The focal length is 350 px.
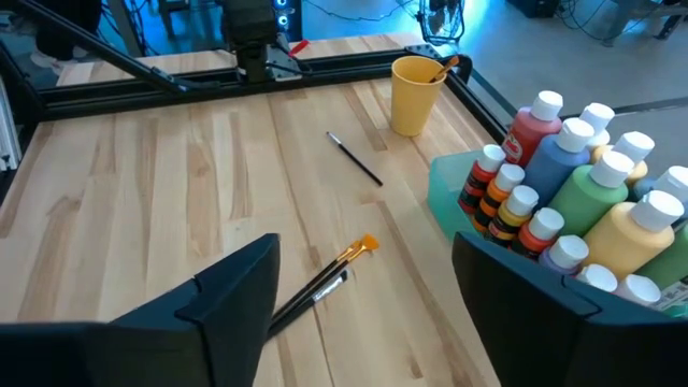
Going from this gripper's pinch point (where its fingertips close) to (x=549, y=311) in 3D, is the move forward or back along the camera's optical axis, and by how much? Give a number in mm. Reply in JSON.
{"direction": "back", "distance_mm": 42}

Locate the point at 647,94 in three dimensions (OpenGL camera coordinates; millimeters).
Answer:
(2002, 629, -2262)

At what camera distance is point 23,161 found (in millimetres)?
510

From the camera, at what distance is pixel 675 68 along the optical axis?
98.26 inches

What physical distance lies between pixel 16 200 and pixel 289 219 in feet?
1.200

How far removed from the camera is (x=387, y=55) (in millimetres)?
724

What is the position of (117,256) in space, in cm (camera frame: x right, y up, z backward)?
(-26.7, -7.9, -41.3)

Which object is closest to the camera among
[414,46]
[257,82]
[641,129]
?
[257,82]

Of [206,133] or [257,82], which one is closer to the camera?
[206,133]

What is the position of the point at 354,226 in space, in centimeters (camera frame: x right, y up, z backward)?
(1.6, -4.7, -45.8)

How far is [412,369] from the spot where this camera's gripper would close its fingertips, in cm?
29.0

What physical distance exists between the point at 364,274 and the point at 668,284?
0.285 metres

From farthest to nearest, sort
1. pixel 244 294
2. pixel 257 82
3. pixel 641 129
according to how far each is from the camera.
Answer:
pixel 641 129 → pixel 257 82 → pixel 244 294

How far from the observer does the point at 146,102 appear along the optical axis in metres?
0.600

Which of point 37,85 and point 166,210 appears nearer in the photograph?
point 166,210

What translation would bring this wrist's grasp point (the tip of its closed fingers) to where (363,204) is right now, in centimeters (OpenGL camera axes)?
(2.0, -0.1, -37.3)

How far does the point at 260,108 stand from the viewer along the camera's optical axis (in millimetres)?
621

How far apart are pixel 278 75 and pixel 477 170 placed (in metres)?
0.400

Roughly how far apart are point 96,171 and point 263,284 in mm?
537

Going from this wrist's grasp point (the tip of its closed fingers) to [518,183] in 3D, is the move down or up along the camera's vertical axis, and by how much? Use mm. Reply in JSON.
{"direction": "up", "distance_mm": 26}

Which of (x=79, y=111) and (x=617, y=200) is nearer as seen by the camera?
(x=617, y=200)

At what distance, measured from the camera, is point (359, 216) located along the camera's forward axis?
0.469m

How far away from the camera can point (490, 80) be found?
7.617 feet

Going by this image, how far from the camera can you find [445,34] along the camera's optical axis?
2479 millimetres

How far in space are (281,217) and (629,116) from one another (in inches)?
97.40

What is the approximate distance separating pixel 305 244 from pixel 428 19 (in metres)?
2.325

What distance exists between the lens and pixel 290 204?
47.7 centimetres
